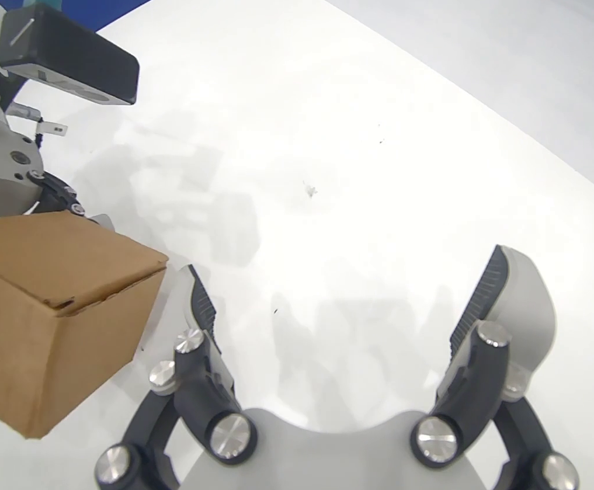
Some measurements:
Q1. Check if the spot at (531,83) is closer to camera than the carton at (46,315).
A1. no

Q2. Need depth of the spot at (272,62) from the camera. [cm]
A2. Around 32.8 cm.

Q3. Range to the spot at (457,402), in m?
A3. Maybe 0.060 m.

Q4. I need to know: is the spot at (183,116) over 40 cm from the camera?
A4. no

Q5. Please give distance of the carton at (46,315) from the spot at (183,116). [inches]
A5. Just about 10.8 in.

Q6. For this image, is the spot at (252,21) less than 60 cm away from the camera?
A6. yes

